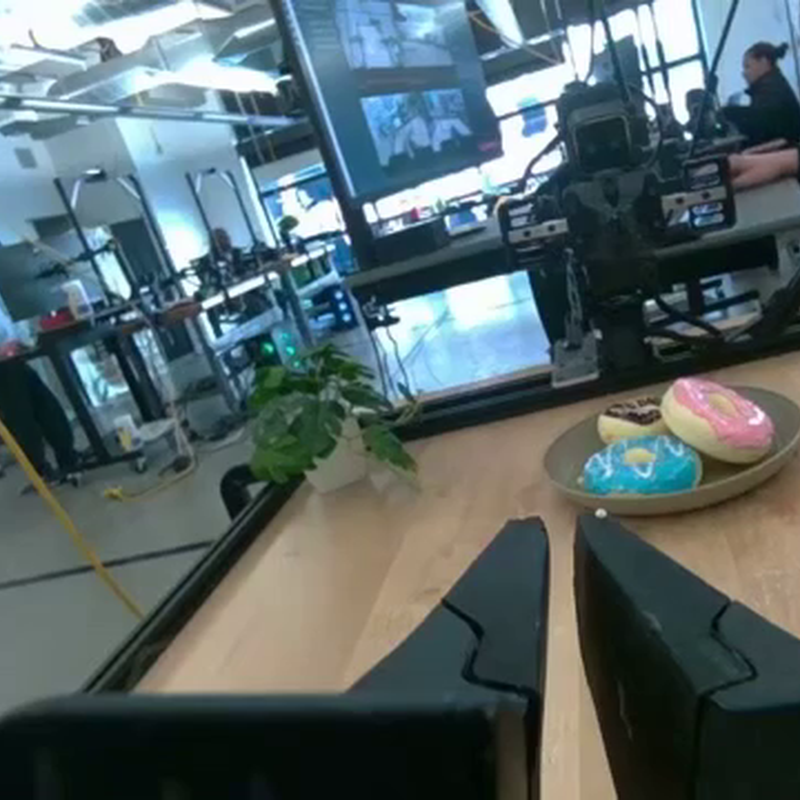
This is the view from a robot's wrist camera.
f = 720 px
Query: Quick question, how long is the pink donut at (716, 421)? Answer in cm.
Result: The longest side of the pink donut at (716, 421) is approximately 8.2cm.
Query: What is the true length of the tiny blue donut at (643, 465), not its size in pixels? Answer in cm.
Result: Tip to tip, the tiny blue donut at (643, 465) measures about 8.1cm.
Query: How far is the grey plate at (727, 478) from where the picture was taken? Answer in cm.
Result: Looking through the camera, the grey plate at (727, 478) is about 46.3cm away.
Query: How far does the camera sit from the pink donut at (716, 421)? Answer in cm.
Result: Looking through the camera, the pink donut at (716, 421) is about 50.4cm away.
